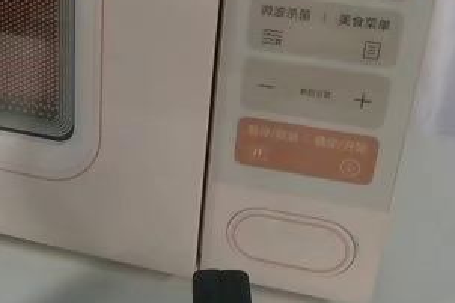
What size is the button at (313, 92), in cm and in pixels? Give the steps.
True size ≈ 5.7 cm
Endpoints: (243, 82), (388, 103)
Apparent size = √((388 - 243)² + (103 - 82)²) = 147 px
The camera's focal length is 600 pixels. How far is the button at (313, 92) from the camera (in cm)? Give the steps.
Depth = focal length × true size / apparent size = 600 × 5.7 / 147 = 23.3 cm
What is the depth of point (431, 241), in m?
0.34
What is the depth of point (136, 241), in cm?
28.6
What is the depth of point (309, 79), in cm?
23.6
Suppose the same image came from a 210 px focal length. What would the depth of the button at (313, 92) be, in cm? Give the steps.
Depth = focal length × true size / apparent size = 210 × 5.7 / 147 = 8.1 cm
